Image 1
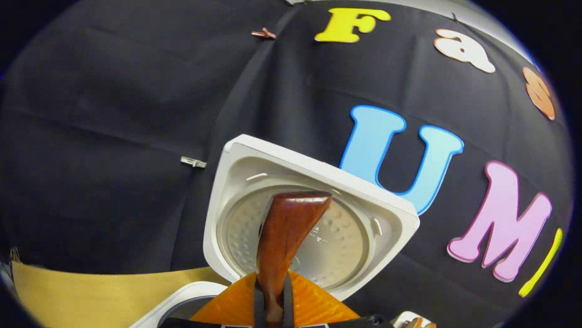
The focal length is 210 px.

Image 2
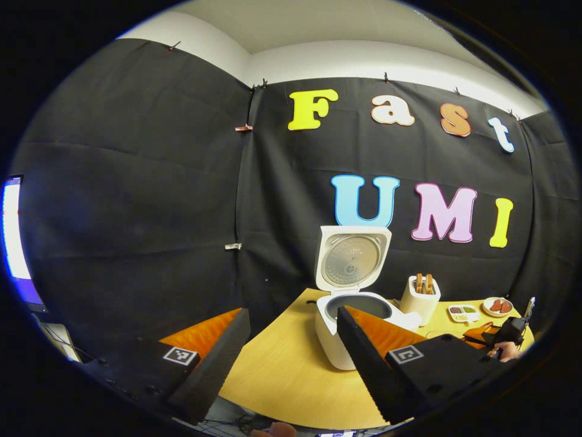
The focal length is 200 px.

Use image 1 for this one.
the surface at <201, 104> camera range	724 mm.
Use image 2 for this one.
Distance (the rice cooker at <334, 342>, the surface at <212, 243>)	724 mm.
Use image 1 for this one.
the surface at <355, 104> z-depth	620 mm.
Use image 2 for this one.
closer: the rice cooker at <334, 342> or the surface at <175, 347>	The surface at <175, 347>.
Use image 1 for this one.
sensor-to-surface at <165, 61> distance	529 mm.
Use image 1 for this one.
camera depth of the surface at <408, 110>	530 mm.
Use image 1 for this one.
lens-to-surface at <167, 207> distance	711 mm.
